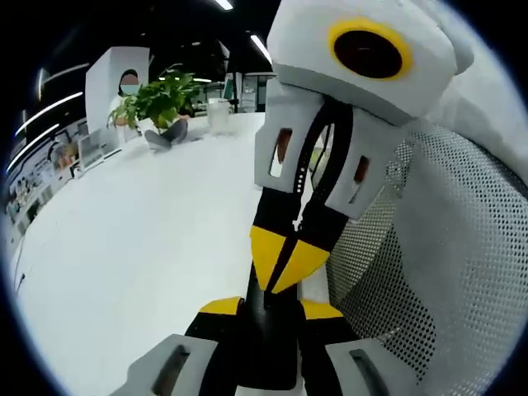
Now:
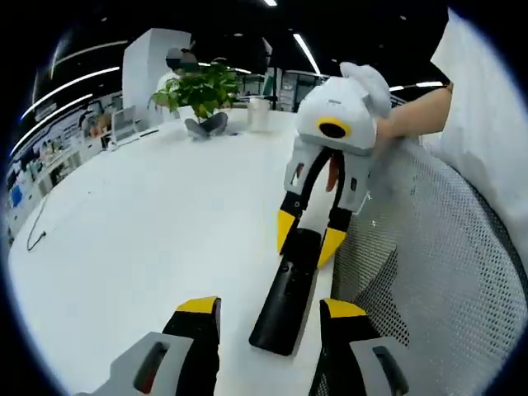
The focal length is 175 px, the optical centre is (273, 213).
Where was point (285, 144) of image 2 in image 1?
[250, 142]
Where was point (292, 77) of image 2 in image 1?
[252, 80]
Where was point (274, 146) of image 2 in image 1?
[238, 145]
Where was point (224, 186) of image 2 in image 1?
[188, 193]
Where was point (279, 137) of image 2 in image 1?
[243, 136]
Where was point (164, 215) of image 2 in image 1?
[127, 235]
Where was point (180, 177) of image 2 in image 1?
[142, 192]
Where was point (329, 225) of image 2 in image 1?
moved
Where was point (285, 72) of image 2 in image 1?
[245, 75]
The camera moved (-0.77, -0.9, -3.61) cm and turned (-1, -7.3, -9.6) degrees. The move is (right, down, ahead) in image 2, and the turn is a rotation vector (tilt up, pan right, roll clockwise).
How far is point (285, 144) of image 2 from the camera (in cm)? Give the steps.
Same point in image 1: (250, 142)
Lens distortion: small
Corrected for the turn = (250, 142) rotated by (1, 7.3, 9.6) degrees = (285, 138)
Parallax in y = 138 - 144 = -6 px, too small to triangulate
Depth by eye ≈ 53.9 cm
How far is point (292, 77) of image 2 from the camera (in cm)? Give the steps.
Same point in image 1: (252, 80)
Lens distortion: too large to triangulate
Depth by eye ≈ 458.3 cm
